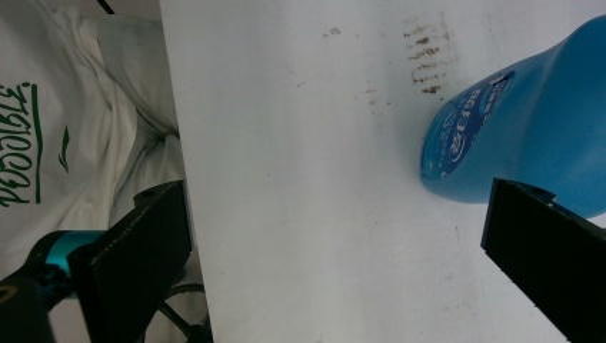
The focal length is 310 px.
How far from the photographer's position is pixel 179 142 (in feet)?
1.47

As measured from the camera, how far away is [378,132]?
283mm

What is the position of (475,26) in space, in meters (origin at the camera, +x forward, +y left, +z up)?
(0.278, -0.155, 0.130)

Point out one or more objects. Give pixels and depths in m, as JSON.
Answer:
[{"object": "white cloth", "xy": [45, 136], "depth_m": 0.333}]

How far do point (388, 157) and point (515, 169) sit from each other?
148 mm

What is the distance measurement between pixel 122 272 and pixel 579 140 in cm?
15.2

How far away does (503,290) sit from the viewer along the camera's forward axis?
0.27 m

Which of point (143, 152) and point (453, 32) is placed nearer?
point (453, 32)

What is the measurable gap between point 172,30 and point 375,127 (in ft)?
0.72

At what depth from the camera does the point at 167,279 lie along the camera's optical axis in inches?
3.31

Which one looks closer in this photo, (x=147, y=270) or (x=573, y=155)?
(x=147, y=270)

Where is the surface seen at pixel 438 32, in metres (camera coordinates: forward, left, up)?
(0.280, -0.123, 0.126)

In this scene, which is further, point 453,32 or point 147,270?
point 453,32

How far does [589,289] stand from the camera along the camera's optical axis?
63 mm

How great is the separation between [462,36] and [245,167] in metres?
0.23

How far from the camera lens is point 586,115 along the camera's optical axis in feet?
0.36

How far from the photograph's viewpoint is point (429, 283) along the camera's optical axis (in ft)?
0.90

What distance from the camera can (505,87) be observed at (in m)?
0.16
